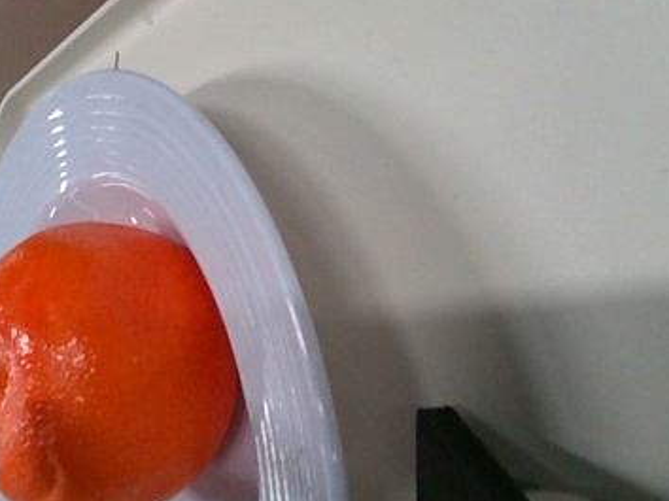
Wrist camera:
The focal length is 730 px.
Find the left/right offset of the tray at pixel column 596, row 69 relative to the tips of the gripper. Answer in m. right: 0.069 m
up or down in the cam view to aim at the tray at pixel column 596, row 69 up
